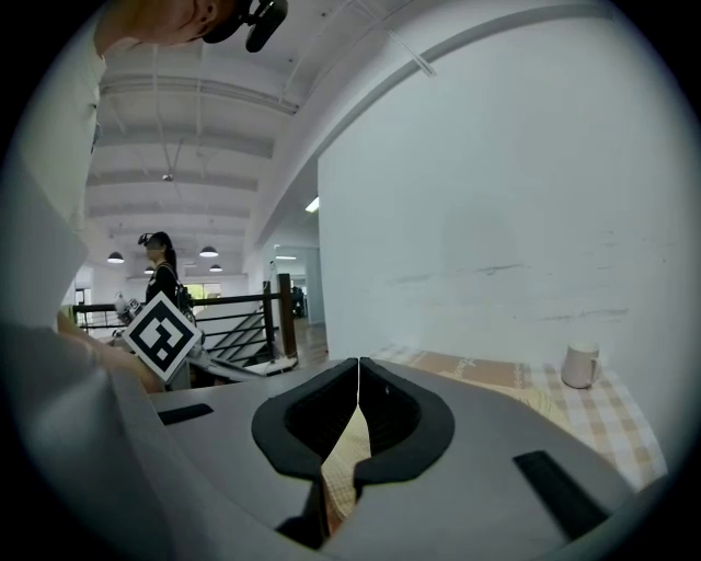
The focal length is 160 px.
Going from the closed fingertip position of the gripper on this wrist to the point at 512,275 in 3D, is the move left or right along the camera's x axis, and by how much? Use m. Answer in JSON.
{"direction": "right", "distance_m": 0.440}

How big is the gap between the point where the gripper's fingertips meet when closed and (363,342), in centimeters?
78.1

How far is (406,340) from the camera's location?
0.635 metres

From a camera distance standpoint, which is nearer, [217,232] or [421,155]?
[421,155]

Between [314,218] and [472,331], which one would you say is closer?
[472,331]

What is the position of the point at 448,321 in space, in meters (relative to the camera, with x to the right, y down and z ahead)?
(0.309, 0.149, 0.511)

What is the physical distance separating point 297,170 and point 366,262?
128.5 centimetres

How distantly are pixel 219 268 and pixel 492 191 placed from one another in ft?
20.253

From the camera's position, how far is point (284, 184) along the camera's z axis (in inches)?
66.71

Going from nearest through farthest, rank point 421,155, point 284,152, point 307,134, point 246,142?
point 421,155
point 307,134
point 284,152
point 246,142

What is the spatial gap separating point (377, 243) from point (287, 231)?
430.0 cm

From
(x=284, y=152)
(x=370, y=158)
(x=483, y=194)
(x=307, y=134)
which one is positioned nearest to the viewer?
(x=483, y=194)

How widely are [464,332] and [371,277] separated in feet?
1.489

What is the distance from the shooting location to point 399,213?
0.649 meters

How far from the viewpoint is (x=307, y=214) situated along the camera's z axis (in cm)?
384.1

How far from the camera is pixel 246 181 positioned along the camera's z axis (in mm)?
3226

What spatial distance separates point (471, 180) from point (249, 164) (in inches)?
158.08

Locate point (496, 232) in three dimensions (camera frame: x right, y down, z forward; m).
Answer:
(0.406, -0.131, 0.390)

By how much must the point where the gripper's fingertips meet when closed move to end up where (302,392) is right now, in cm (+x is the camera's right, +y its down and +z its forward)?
(-1.9, 0.2, -3.9)

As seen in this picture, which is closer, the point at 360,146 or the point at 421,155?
the point at 421,155

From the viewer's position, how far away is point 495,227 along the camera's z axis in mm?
391

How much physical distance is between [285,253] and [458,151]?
4684 mm

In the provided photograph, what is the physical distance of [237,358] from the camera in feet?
7.806

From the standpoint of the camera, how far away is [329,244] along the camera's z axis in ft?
3.453

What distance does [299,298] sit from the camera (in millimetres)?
4682

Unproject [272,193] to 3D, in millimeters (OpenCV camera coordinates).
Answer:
(-1273, -1263, 2159)

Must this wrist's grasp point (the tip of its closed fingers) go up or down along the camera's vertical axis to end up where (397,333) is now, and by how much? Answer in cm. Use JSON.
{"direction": "down", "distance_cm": 18.4}
